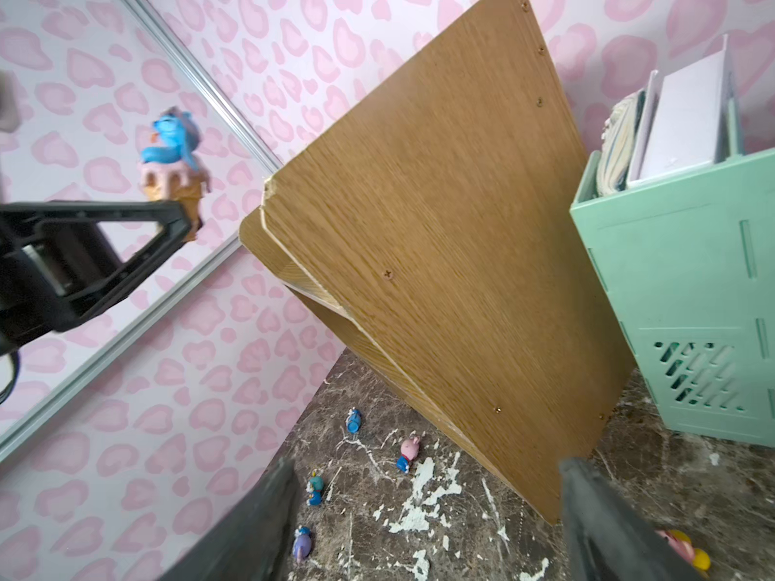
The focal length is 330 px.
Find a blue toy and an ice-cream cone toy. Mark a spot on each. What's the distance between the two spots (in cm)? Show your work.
Blue toy: at (177, 131), depth ≈ 20.1 cm
Ice-cream cone toy: at (174, 174), depth ≈ 20.2 cm
Difference across the image ≈ 2.5 cm
Depth difference = 20.2 - 20.1 = 0.1 cm
Total distance = √(difference across the image² + depth difference²) = √(2.5² + 0.1²) = 2.5 cm
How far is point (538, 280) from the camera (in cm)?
29.6
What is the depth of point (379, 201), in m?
0.212
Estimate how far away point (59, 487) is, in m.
0.577
